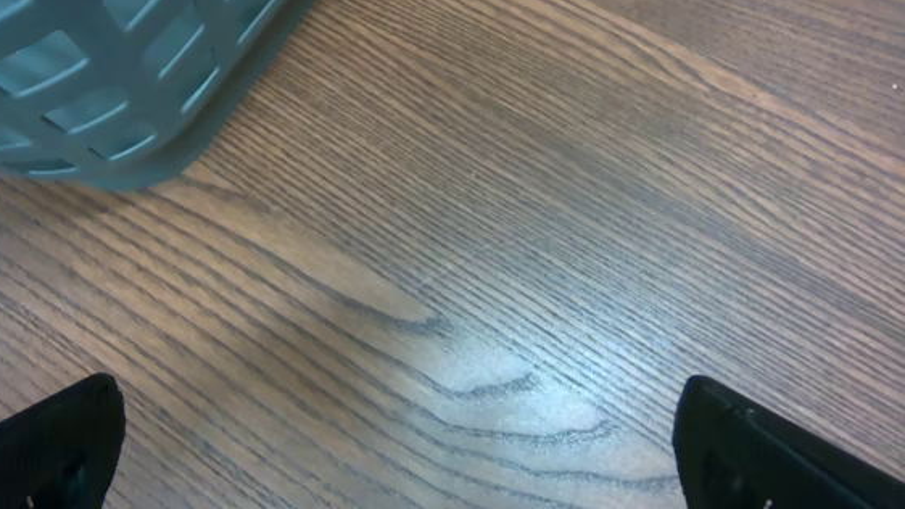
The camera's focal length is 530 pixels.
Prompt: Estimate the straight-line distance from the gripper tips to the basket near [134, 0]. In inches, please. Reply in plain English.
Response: Straight-line range from the fingertips to the basket near [134, 0]: 4.3 inches.

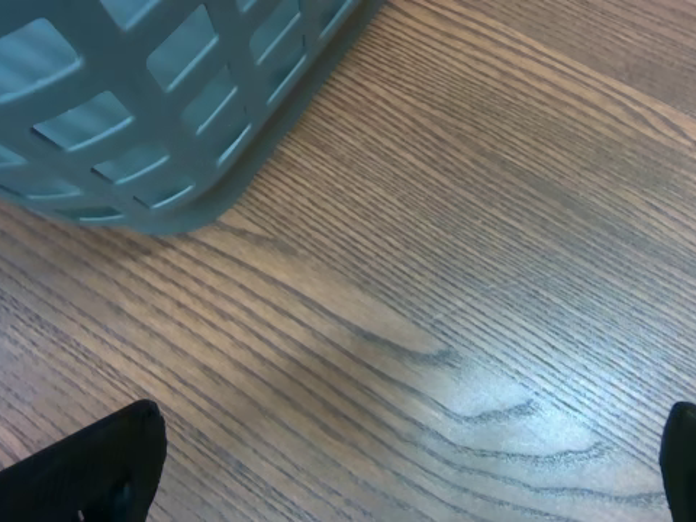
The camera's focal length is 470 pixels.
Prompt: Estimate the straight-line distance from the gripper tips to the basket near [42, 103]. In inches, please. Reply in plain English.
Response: Straight-line range from the fingertips to the basket near [42, 103]: 4.1 inches.

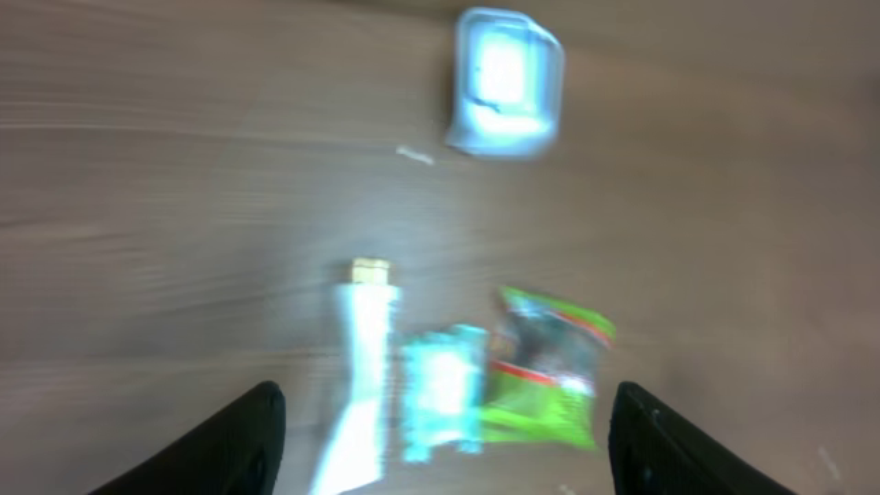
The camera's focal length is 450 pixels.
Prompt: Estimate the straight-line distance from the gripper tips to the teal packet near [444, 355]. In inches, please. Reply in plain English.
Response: Straight-line range from the fingertips to the teal packet near [444, 355]: 14.0 inches.

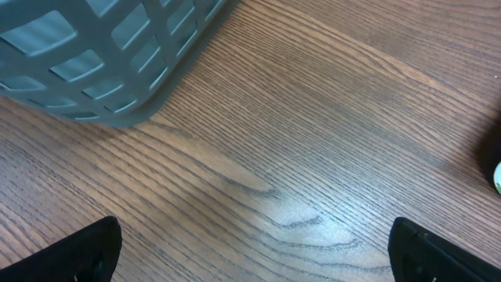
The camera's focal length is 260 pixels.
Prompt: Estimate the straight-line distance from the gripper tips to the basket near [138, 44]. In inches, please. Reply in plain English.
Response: Straight-line range from the fingertips to the basket near [138, 44]: 4.1 inches.

